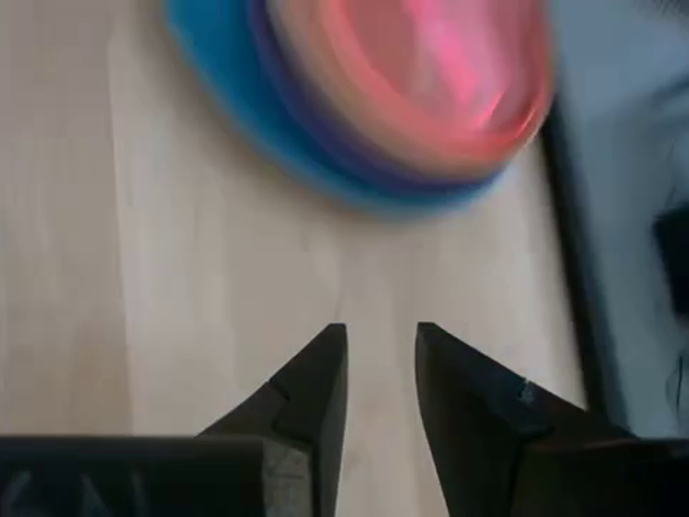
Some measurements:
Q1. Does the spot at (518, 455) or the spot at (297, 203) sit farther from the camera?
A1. the spot at (297, 203)

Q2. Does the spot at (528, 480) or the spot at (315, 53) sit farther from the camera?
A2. the spot at (315, 53)

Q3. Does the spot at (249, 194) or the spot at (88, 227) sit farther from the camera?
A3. the spot at (249, 194)

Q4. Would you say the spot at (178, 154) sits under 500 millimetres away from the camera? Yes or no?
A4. yes

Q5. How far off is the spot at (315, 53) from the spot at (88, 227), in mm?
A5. 126 millimetres

